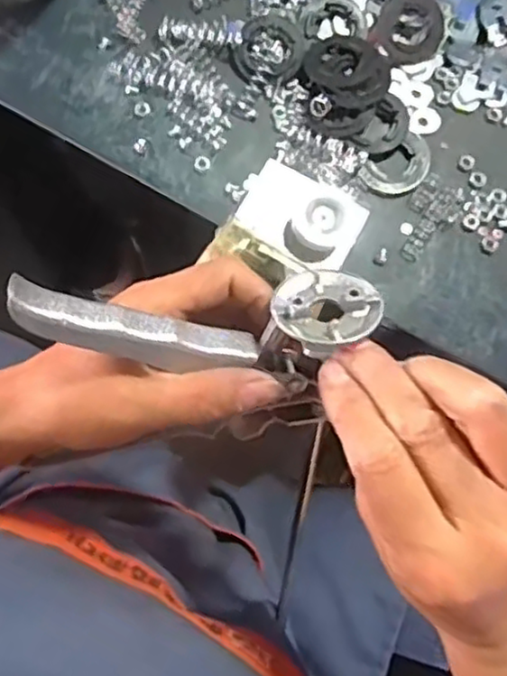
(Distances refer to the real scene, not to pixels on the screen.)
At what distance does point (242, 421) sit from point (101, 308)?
3.70 inches

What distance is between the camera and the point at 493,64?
18.38 inches

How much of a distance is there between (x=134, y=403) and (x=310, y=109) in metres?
0.262

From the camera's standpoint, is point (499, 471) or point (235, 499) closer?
point (499, 471)

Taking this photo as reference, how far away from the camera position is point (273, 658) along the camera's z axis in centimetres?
34.1

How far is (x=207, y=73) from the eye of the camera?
443 mm

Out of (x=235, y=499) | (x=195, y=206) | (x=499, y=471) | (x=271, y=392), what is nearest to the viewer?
(x=499, y=471)

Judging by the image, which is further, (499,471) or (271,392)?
(271,392)

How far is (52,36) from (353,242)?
0.833 feet

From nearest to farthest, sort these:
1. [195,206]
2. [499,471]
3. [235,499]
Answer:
[499,471] → [195,206] → [235,499]

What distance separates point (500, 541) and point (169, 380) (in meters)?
0.130

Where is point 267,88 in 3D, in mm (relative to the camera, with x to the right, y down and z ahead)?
(9, -170, 448)

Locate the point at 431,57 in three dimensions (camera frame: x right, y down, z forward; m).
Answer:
(0.123, -0.196, 0.465)

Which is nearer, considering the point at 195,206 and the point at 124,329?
the point at 124,329

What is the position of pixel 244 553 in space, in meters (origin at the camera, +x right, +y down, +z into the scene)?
(-0.010, 0.150, 0.512)

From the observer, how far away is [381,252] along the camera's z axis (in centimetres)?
44.4

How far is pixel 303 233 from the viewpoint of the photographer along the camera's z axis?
1.402ft

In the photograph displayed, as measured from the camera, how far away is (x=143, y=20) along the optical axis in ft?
1.468

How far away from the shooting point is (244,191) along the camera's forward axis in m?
0.438

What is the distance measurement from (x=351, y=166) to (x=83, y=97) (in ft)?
0.615

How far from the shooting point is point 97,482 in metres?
0.475

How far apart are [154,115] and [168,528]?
0.278 m

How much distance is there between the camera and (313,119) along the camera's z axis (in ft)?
1.467
